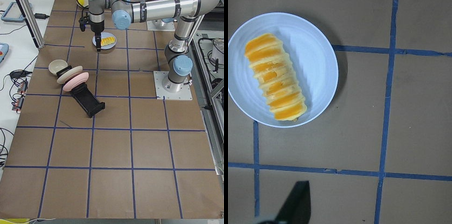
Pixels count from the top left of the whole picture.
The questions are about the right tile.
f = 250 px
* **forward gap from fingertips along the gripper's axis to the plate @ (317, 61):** 30.4cm
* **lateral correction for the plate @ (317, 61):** 10.0cm to the left
